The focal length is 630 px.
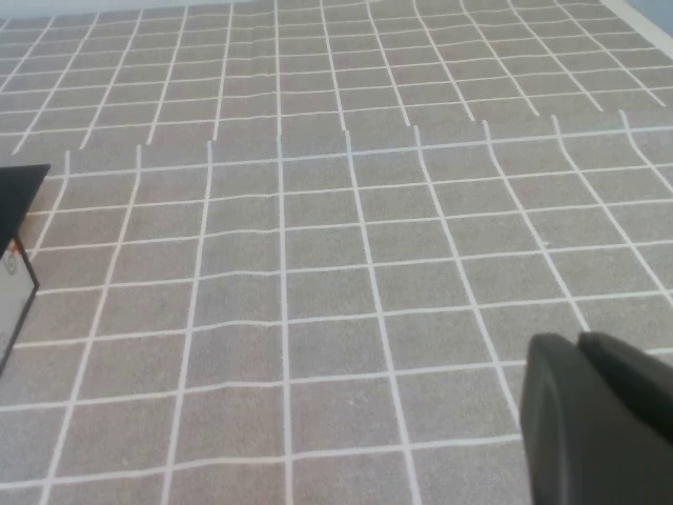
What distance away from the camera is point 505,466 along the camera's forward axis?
0.255 m

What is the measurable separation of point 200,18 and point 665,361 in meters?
0.561

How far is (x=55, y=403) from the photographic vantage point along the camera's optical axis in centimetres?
28.6

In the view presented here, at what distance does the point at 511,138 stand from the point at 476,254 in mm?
136

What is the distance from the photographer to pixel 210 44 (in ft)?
2.012

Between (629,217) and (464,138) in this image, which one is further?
(464,138)

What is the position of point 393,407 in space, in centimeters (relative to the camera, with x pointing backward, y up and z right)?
(-27.8, -6.5, 2.9)

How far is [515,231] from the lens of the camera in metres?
0.372

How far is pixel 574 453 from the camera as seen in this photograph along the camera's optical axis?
0.073 metres

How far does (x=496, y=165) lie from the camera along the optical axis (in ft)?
1.406

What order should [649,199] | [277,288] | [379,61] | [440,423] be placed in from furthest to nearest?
[379,61]
[649,199]
[277,288]
[440,423]

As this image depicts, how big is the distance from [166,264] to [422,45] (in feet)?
1.177

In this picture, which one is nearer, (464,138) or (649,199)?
(649,199)

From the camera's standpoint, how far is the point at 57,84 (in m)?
0.553

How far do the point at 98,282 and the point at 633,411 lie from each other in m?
0.311

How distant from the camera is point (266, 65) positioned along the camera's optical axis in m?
0.570

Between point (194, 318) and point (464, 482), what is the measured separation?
0.504ft

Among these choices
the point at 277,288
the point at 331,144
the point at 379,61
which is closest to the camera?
the point at 277,288

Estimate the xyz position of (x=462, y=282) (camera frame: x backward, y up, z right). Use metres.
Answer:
(-0.340, -0.012, 0.072)

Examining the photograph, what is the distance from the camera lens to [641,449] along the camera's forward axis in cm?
7.3

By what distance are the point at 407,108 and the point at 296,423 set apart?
302 mm

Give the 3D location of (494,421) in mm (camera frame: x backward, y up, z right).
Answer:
(-272, -69, 71)

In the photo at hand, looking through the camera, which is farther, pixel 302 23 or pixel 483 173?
pixel 302 23
